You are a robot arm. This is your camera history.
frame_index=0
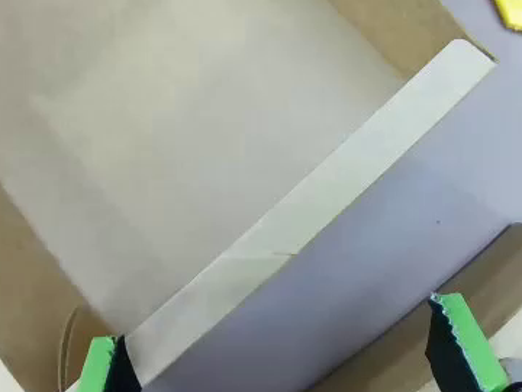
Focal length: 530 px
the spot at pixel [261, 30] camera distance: 24.0 centimetres.
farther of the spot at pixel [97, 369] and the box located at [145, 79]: The box located at [145, 79].
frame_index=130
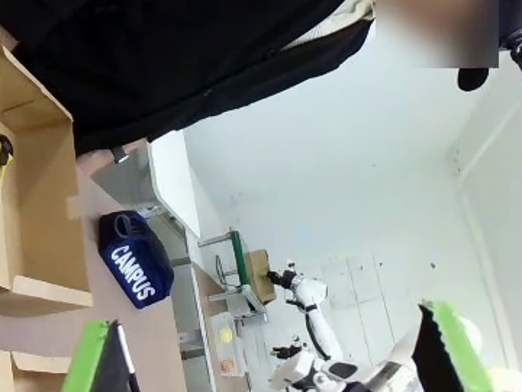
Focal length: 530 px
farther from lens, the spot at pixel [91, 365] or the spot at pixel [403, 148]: The spot at pixel [403, 148].
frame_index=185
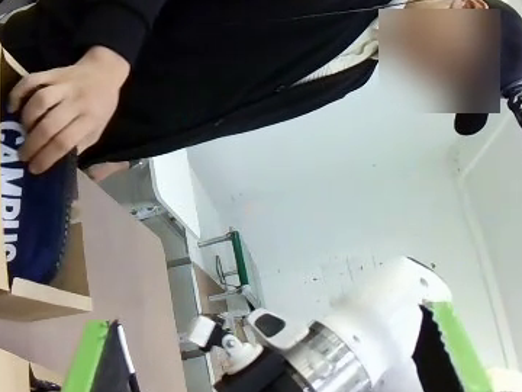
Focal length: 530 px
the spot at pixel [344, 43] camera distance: 77.5 centimetres.
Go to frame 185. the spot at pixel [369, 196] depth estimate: 370.7 centimetres.
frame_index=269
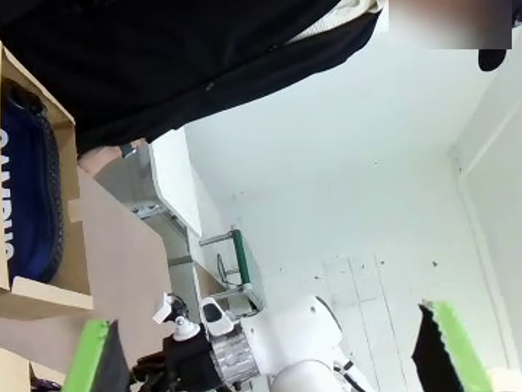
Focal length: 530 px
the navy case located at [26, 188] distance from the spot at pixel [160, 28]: 27.9 centimetres.
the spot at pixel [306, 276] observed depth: 349.8 centimetres.
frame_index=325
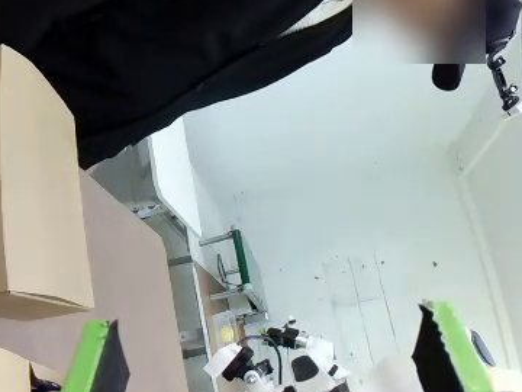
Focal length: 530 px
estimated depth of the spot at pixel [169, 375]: 106.5 centimetres.
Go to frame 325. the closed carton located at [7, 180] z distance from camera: 41.6 centimetres.
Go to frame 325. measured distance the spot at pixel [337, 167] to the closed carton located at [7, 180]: 345.8 centimetres.
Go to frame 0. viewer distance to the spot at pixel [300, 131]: 23.6 centimetres.
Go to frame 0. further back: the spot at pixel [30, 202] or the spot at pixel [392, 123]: The spot at pixel [30, 202].
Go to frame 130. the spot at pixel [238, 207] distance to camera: 381.9 centimetres.
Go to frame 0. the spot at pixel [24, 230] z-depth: 23.7 centimetres.
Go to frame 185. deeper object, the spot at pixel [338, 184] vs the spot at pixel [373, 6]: The spot at pixel [338, 184].
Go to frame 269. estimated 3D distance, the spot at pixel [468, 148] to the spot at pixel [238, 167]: 165.4 centimetres.
